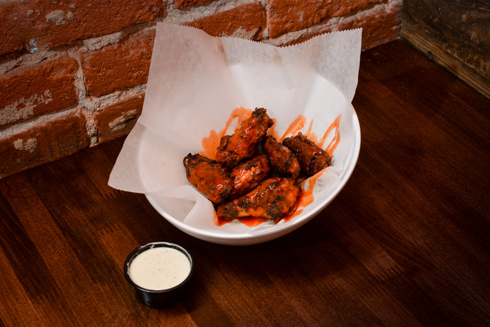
the black plastic sauce cup near (163, 293) width (m) ... 0.060
the crumpled paper near (214, 95) width (m) ... 0.276
